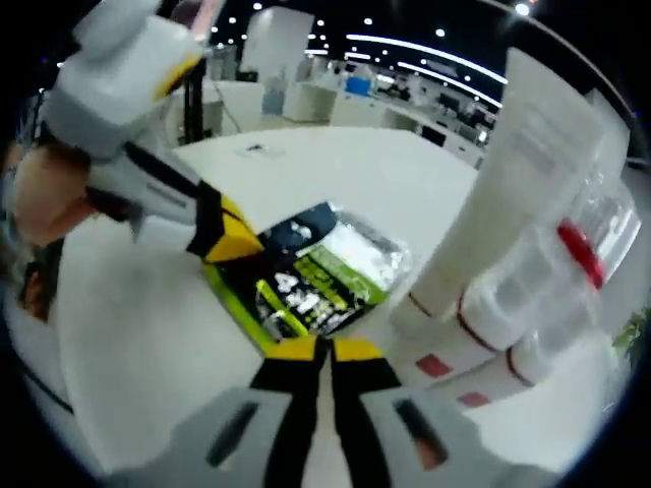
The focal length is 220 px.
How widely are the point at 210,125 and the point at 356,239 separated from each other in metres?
2.094

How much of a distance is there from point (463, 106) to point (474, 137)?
1723 mm

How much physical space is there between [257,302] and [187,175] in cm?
10.0

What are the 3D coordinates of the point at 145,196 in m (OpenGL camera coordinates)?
(-0.084, 0.022, -0.072)

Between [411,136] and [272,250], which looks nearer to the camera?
[272,250]

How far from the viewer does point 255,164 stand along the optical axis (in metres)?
0.277

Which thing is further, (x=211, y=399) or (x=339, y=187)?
(x=339, y=187)

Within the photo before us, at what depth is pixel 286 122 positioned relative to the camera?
2.918m

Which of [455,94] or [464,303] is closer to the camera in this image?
[464,303]

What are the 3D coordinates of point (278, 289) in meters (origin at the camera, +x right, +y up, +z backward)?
(-0.033, -0.032, -0.143)

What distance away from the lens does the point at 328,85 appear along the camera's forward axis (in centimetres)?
246.2

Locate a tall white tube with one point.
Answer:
[513, 194]

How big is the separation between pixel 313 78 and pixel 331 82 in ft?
1.081

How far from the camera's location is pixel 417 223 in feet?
0.836

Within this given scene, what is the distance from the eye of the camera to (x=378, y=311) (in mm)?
151

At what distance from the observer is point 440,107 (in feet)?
11.735

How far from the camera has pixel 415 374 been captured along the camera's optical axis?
8.0cm

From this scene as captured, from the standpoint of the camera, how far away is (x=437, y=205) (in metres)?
0.310

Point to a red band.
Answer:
(585, 244)
